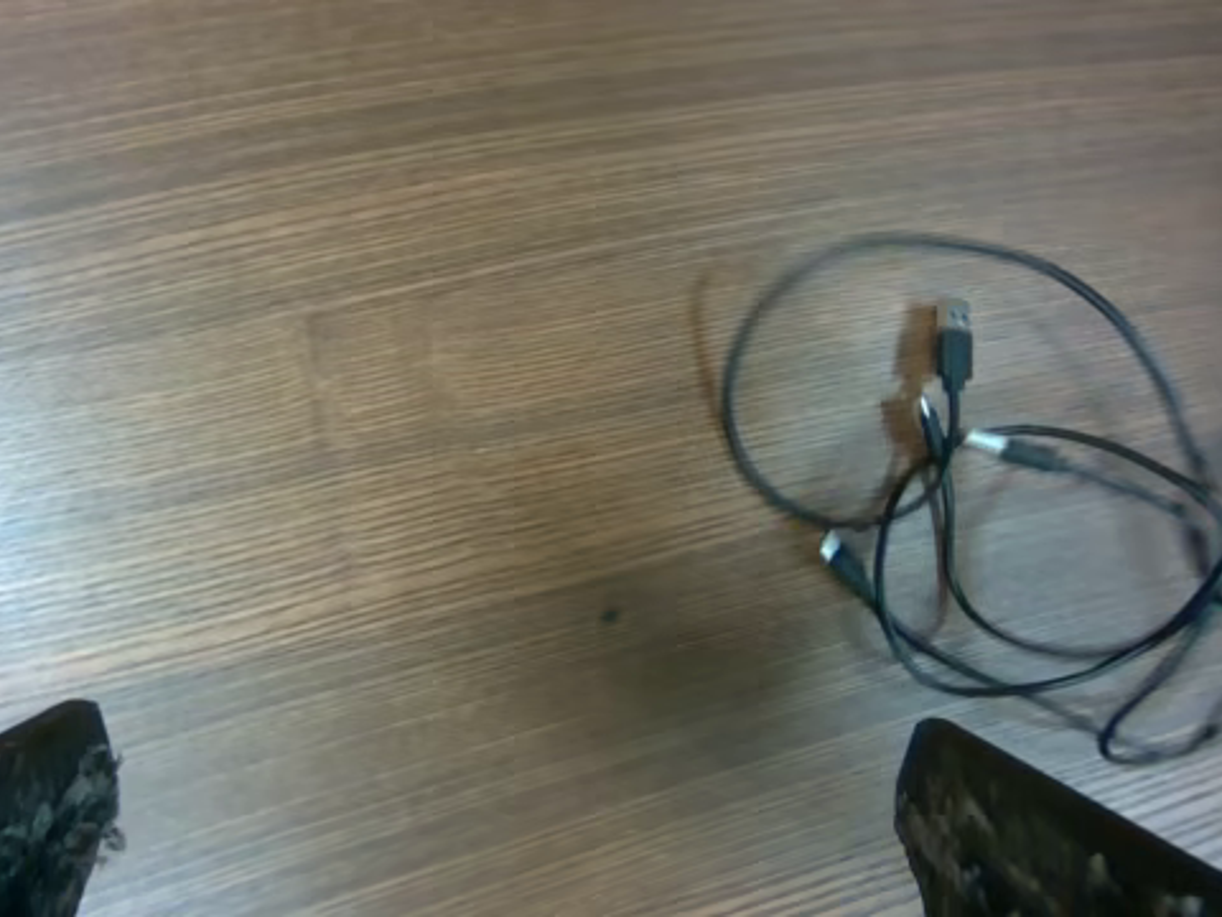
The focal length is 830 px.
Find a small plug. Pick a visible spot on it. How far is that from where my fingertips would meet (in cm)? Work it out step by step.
Where the fingertips would meet: at (507, 753), depth ≈ 9.5 cm
Small plug: at (953, 319), depth ≈ 31.0 cm
Forward = object depth - fingertip depth = 31.0 - 9.5 = 21.5 cm
Right of the fingertips ≈ 16.6 cm
Down from the fingertips ≈ -8.7 cm
Total distance = √(forward² + right² + down²) = √(21.5² + 16.6² + (-8.7)²) = 28.5 cm
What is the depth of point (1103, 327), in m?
0.325
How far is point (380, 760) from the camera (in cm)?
26.6
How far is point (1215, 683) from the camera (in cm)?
33.8
